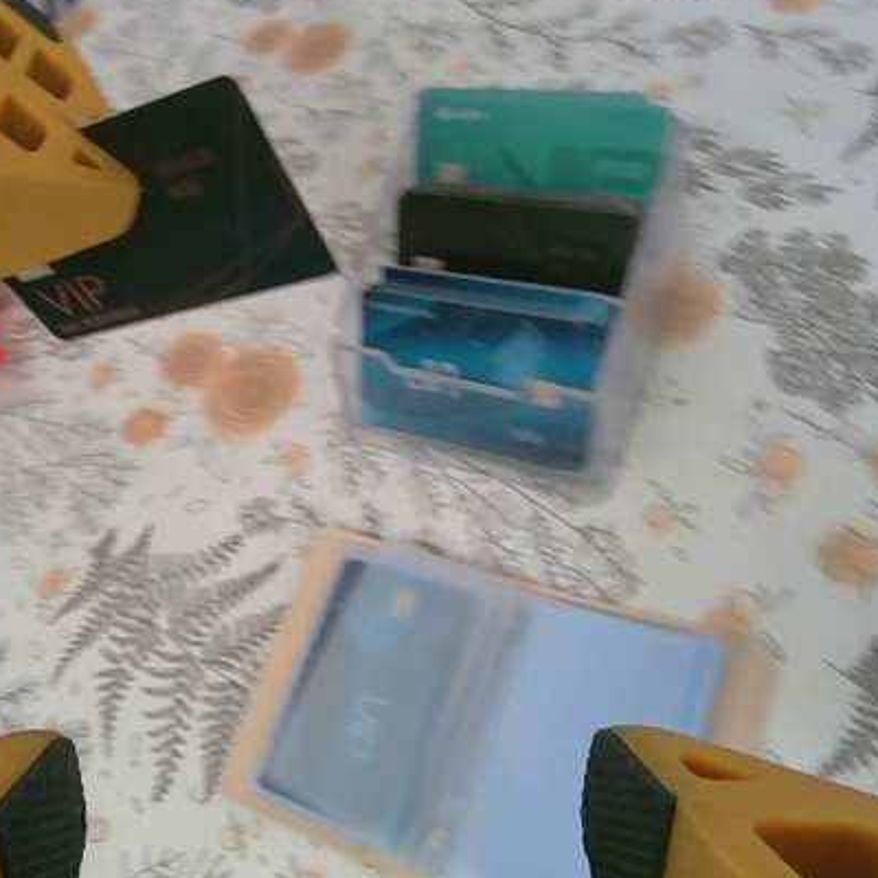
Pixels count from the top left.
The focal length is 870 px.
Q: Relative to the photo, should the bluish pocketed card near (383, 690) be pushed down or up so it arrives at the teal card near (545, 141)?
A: Up.
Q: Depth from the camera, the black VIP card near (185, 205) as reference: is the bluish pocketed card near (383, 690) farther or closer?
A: Farther.
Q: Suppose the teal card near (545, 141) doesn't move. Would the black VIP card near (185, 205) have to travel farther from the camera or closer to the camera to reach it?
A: Farther.
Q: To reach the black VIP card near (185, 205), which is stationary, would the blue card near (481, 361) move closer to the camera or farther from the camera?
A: Closer.
